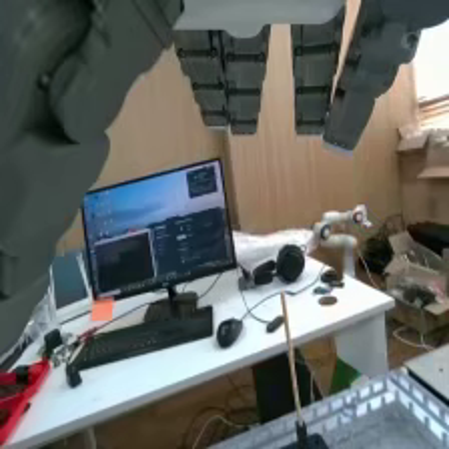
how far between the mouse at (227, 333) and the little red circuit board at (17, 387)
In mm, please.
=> Approximately 612 mm.
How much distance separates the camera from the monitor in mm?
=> Approximately 1038 mm.
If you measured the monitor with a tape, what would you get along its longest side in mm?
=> Approximately 538 mm.
